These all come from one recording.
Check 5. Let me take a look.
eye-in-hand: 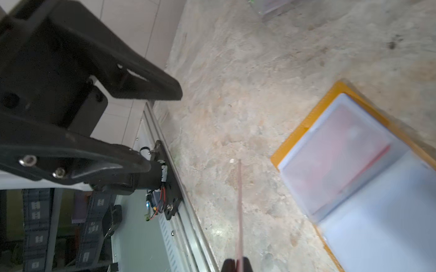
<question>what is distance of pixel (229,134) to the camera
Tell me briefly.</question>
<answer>Maybe 32.8 cm.</answer>
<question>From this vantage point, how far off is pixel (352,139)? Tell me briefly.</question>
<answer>Around 16.7 cm.</answer>
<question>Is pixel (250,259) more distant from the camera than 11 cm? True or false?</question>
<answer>True</answer>
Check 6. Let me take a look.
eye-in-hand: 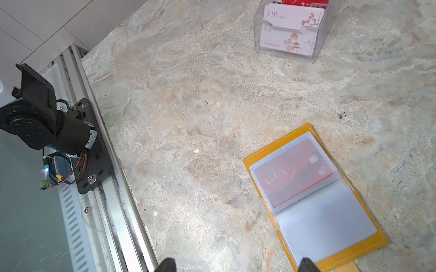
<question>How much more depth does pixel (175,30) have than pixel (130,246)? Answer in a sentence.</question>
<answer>Pixel (175,30) sits 16.0 cm further back.</answer>
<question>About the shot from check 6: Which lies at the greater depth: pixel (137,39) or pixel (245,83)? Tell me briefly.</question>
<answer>Pixel (137,39), I'd say.</answer>
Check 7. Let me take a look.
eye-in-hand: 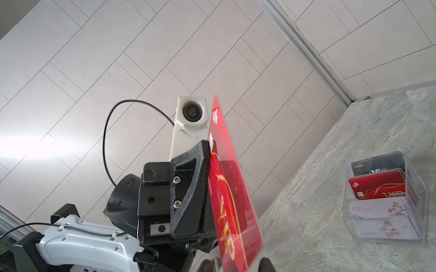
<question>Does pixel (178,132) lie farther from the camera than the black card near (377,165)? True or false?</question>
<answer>False</answer>
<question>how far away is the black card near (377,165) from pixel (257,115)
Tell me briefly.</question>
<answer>Best guess: 44.4 cm.</answer>
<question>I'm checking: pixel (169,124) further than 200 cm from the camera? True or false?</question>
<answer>False</answer>
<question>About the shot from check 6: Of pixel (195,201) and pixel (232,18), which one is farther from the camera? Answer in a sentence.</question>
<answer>Pixel (232,18) is farther.</answer>
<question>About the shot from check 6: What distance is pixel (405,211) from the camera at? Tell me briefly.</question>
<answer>Looks like 21.2 cm.</answer>
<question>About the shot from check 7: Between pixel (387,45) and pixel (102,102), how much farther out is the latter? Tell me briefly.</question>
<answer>18.6 cm more distance.</answer>
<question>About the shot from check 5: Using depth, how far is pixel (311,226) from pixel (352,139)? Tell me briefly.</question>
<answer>Approximately 8.8 cm.</answer>
